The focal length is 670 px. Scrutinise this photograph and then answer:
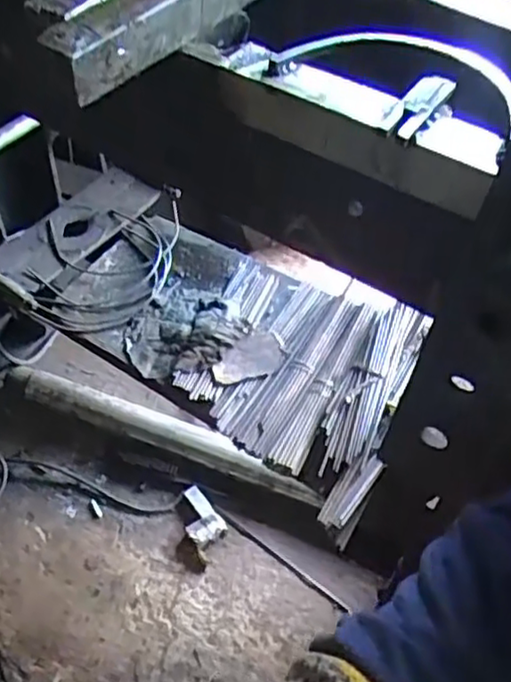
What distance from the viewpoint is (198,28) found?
0.65 metres

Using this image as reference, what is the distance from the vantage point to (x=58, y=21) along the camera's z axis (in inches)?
23.03

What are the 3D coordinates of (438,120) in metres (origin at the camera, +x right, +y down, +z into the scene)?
(0.148, -0.179, 0.568)

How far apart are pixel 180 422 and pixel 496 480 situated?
764 mm

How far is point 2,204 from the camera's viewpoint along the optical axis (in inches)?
46.69

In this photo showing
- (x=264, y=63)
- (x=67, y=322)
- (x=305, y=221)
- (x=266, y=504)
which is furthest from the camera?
(x=266, y=504)

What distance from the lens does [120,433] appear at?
1407 mm

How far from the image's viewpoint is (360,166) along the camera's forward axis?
23.89 inches

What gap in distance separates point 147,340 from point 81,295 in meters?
0.16

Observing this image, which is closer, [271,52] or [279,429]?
[271,52]

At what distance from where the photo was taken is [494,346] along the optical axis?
63.8cm

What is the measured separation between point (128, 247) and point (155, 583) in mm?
641

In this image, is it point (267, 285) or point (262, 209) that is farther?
point (267, 285)

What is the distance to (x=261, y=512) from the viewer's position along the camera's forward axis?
134.9 centimetres

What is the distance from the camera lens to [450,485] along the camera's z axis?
0.82 meters

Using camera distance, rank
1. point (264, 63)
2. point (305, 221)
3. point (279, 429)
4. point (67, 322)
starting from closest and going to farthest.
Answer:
point (264, 63) < point (305, 221) < point (279, 429) < point (67, 322)

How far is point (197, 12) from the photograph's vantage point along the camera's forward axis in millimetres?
639

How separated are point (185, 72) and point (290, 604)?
980 millimetres

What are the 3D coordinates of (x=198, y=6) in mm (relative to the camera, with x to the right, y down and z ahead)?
(-54, -309, 634)

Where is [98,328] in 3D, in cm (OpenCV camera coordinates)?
(-26.8, -2.2, 113.7)

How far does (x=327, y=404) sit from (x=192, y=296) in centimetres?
32.2

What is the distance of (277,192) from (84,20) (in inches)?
9.27

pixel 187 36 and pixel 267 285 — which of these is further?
pixel 267 285
